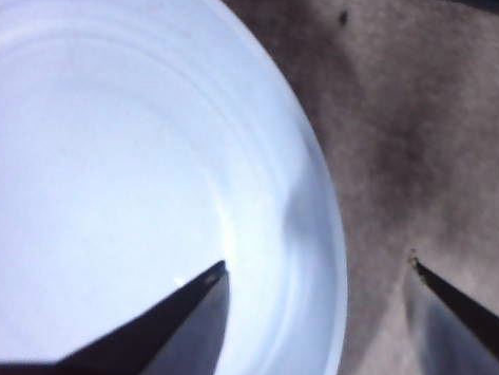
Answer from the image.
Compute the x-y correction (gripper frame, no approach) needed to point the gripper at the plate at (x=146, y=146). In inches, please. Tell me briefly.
Move 2.3 in left and 1.0 in up.

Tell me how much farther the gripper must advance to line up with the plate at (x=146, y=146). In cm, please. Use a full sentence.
The along-axis distance from the fingertips to the plate at (x=146, y=146) works out to 4.0 cm.

